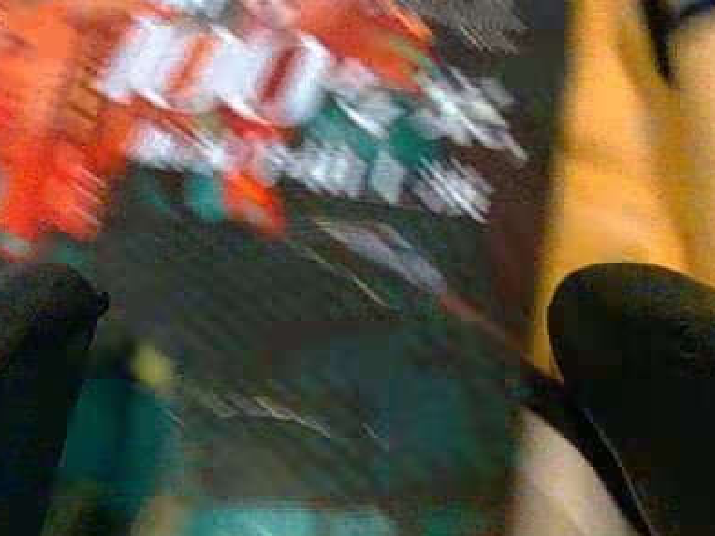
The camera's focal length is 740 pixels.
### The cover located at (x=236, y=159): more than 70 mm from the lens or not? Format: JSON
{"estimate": true}

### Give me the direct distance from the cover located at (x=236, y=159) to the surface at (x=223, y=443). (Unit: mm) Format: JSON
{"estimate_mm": 48}

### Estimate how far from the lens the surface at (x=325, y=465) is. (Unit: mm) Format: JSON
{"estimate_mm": 93}

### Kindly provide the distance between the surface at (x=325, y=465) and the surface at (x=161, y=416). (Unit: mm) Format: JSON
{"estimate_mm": 23}

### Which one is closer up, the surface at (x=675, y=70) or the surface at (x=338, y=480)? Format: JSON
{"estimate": "surface at (x=338, y=480)"}

